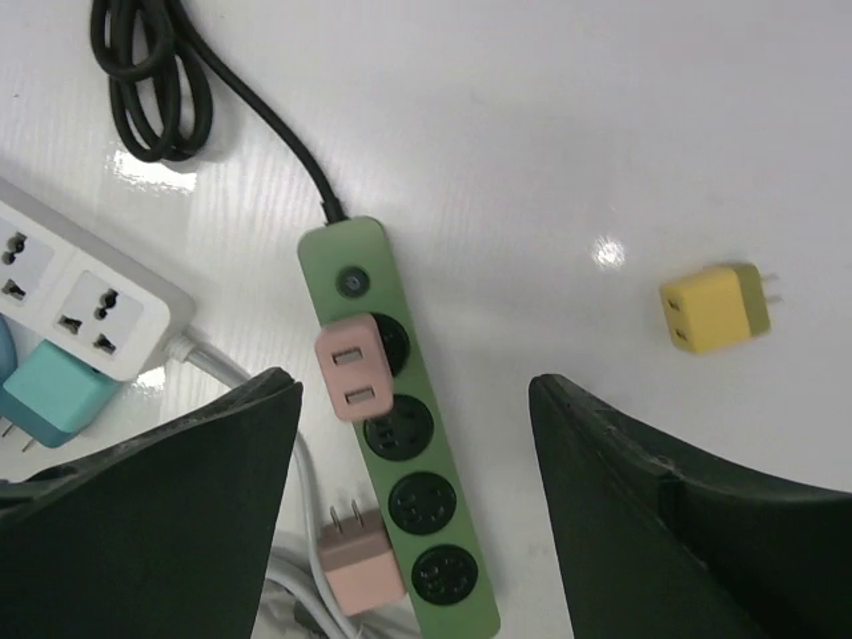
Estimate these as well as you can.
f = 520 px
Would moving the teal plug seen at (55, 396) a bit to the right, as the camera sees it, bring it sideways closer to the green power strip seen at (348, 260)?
yes

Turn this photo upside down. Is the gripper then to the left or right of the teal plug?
left

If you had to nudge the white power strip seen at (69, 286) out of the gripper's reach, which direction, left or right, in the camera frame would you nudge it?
left

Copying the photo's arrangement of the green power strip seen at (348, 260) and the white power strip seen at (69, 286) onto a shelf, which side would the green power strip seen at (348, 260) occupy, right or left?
right

